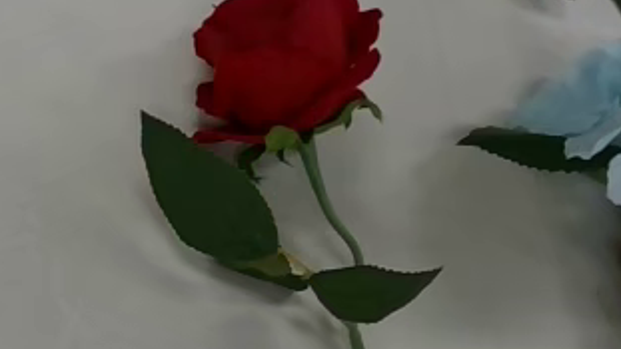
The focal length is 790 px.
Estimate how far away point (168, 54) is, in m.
0.36
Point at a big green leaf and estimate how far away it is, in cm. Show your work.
Pixel: (214, 208)
Opposite edges: (146, 164), (279, 249)
Span in pixels = √((279 - 146)² + (249 - 164)²) = 158 px
Actual span ≈ 6.2 cm
Distance from the camera = focal length · actual span / span in pixels = 790 · 6.2 / 158 = 31.0 cm
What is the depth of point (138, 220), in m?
0.33
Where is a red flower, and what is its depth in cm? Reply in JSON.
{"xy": [300, 56], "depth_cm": 30.5}
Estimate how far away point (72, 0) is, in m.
0.34
